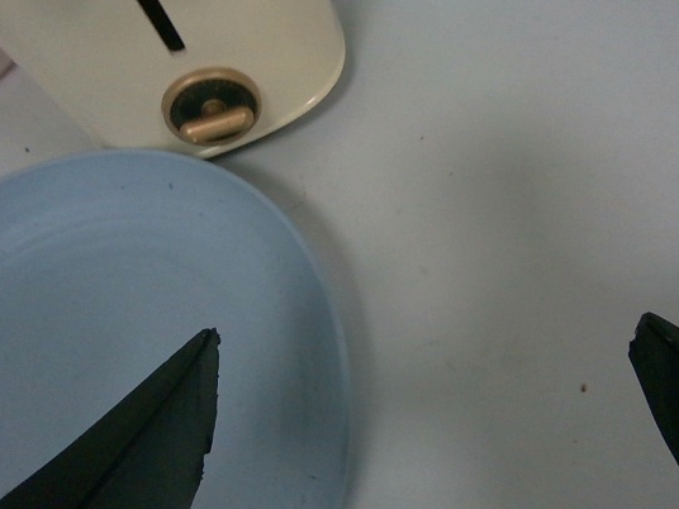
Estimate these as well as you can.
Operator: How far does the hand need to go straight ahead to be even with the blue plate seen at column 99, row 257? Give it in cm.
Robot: 11.0 centimetres
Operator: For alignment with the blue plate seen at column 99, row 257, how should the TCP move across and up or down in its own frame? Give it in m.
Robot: 0.127 metres left and 0.058 metres down
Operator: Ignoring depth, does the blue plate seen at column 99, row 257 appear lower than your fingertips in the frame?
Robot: no
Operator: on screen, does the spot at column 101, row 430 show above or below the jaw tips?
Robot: below
